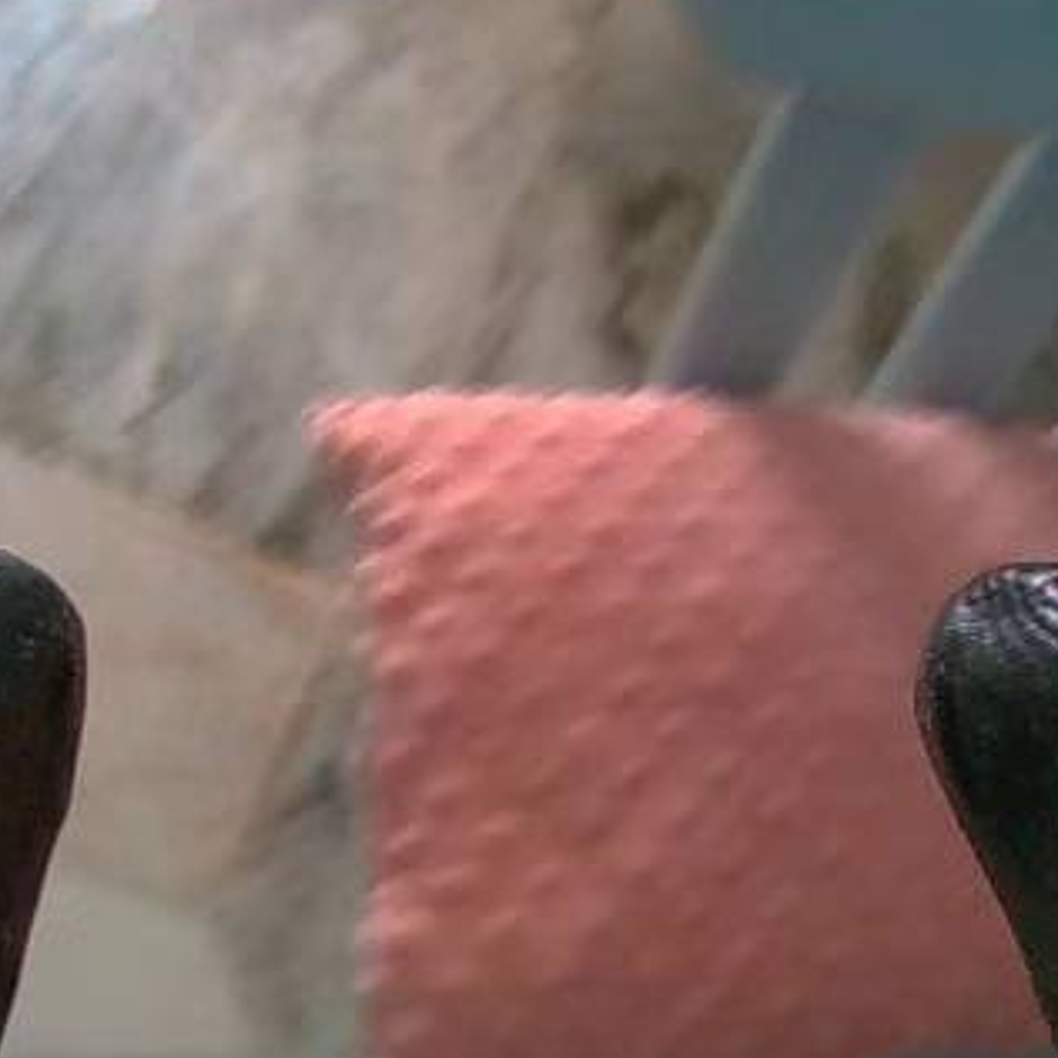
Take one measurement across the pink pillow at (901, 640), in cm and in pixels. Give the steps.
Real size ≈ 21.5 cm
Endpoints: (887, 416), (929, 1054)
Apparent size = √((929 - 887)² + (1054 - 416)²) = 639 px
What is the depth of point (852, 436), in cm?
47.9
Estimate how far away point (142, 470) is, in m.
0.823
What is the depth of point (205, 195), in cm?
92.5
